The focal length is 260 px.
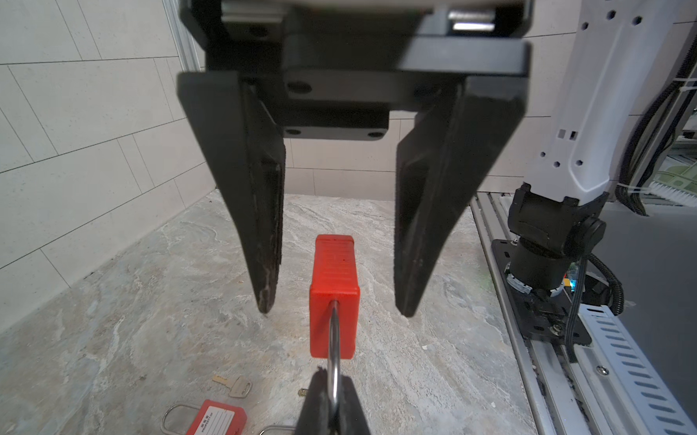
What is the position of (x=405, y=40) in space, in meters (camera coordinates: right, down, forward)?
(0.015, -0.045, 0.077)

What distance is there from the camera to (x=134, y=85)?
22.25 inches

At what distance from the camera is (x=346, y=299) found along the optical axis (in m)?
0.105

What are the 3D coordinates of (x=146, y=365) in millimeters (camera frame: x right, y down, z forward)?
(-264, 180, 311)

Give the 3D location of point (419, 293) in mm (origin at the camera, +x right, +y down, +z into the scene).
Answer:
(26, 27, 100)

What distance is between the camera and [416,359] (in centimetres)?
32.2

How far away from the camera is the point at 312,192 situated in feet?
2.635

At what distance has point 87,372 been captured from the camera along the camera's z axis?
11.81 inches

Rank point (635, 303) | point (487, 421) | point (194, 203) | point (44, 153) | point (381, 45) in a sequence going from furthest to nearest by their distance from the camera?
point (194, 203) > point (44, 153) > point (635, 303) > point (487, 421) > point (381, 45)

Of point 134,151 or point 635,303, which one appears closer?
point 635,303

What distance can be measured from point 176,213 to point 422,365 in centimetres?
69.6

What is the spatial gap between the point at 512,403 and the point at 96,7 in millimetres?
887

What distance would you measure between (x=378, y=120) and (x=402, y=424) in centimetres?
28.0

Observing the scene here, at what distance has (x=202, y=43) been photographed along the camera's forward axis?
8.4 cm

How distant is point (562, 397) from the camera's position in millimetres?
286

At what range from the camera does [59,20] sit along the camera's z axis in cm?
43.4

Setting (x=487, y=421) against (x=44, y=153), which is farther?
(x=44, y=153)

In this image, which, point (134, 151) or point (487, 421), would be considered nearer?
point (487, 421)

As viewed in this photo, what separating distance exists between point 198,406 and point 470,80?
36.3 cm

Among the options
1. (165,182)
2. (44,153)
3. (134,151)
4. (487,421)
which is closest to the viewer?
(487,421)

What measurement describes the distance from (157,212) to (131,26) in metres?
0.382

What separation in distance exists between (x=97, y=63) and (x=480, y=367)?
2.651 feet

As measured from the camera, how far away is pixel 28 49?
397 mm
